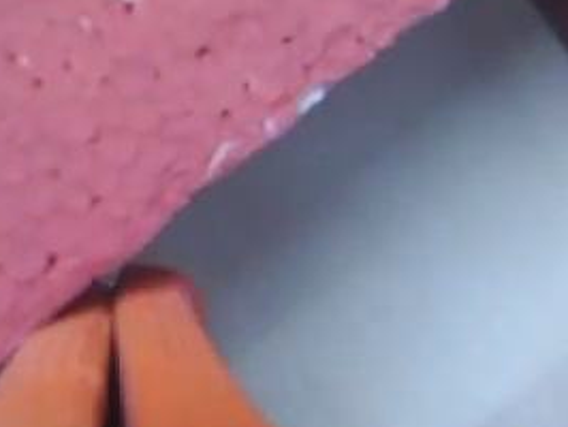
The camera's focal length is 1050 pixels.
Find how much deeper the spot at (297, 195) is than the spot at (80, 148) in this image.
7.4 cm
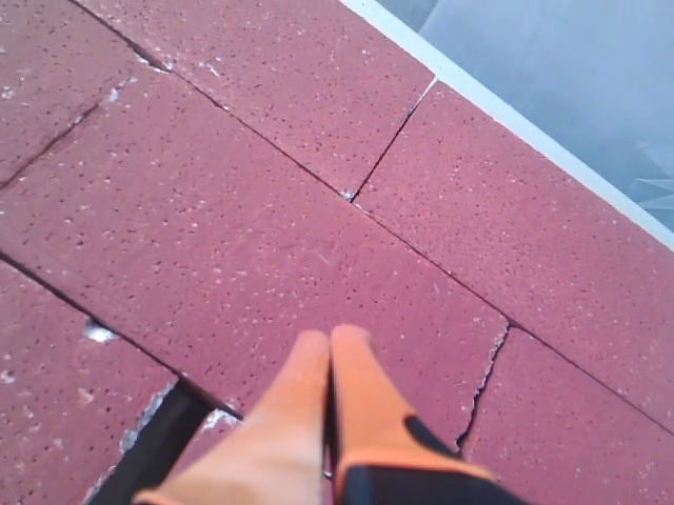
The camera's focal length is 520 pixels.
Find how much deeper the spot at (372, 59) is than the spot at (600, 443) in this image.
4.8 cm
